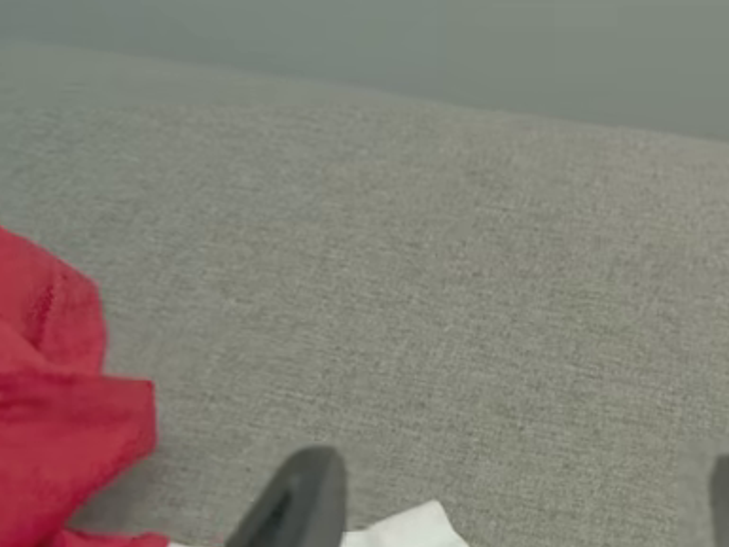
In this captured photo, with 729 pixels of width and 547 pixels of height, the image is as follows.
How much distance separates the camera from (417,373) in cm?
26.7

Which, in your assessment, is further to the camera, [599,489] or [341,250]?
[341,250]

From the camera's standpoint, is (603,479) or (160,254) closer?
(603,479)

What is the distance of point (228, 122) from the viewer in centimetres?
38.5

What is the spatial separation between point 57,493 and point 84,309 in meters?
0.087

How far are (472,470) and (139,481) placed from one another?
85 mm

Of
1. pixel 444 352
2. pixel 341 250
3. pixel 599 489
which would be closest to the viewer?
pixel 599 489

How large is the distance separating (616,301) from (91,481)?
16.4cm

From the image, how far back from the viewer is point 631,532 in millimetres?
221

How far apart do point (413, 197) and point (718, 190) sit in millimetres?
117

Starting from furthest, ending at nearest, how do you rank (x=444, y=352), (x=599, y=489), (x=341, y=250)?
(x=341, y=250)
(x=444, y=352)
(x=599, y=489)

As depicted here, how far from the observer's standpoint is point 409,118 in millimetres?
390

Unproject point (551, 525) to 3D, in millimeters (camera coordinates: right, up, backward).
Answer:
(47, -63, -224)

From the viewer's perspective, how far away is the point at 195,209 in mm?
334

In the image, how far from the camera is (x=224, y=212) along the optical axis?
332 millimetres

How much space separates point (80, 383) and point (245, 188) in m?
0.137

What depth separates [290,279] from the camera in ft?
0.990

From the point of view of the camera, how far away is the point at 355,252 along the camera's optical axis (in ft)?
1.025

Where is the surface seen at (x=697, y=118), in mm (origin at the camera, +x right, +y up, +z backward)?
(215, 101, -591)

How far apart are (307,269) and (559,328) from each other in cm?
8.3

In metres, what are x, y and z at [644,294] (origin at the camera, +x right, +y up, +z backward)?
(0.090, -0.006, -0.291)

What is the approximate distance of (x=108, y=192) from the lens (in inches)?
13.49

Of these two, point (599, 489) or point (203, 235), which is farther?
point (203, 235)
